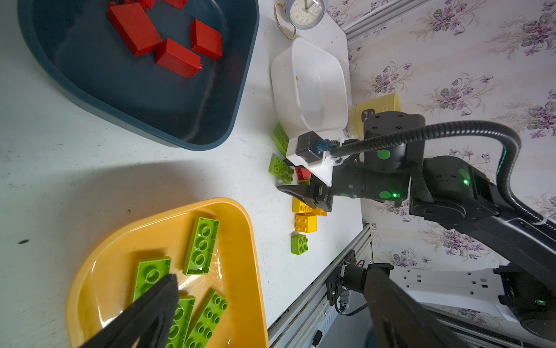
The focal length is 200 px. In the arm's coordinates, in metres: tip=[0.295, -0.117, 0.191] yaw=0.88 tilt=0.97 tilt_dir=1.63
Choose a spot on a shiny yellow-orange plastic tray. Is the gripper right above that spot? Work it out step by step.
Shiny yellow-orange plastic tray: pixel (155, 237)
Going straight down, the gripper lands at: (152, 236)
Error right in the picture ≈ 0.003 m
Error up in the picture ≈ -0.001 m
Picture right, in the arm's axes = (cos(yaw), sin(yaw)) = (cos(0.88), sin(0.88)) = (0.637, 0.771)
Picture up, in the arm's axes = (-sin(yaw), cos(yaw)) = (-0.771, 0.637)
Move = error right × picture right + error up × picture up = 0.003 × (0.637, 0.771) + (-0.001) × (-0.771, 0.637) = (0.003, 0.002) m
New position = tip + move = (0.295, -0.117) + (0.003, 0.002) = (0.298, -0.115) m
Length of the move = √(0.003² + 0.002²) = 0.004 m
Lined up (within 0.02 m)? 0.004 < 0.02, so yes
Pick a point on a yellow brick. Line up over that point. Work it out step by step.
Yellow brick: pixel (305, 221)
Going straight down, the gripper lands at: (152, 236)
Error right in the picture ≈ 0.283 m
Error up in the picture ≈ -0.007 m (measured in the arm's xy plane; from this camera angle, the point appears above the landing spot)
Picture right, in the arm's axes = (cos(yaw), sin(yaw)) = (cos(0.88), sin(0.88)) = (0.637, 0.771)
Picture up, in the arm's axes = (-sin(yaw), cos(yaw)) = (-0.771, 0.637)
Move = error right × picture right + error up × picture up = 0.283 × (0.637, 0.771) + (-0.007) × (-0.771, 0.637) = (0.186, 0.214) m
New position = tip + move = (0.295, -0.117) + (0.186, 0.214) = (0.481, 0.097) m
Length of the move = √(0.186² + 0.214²) = 0.284 m
Lined up before the move (within 0.02 m)? 0.284 ≥ 0.02, so no
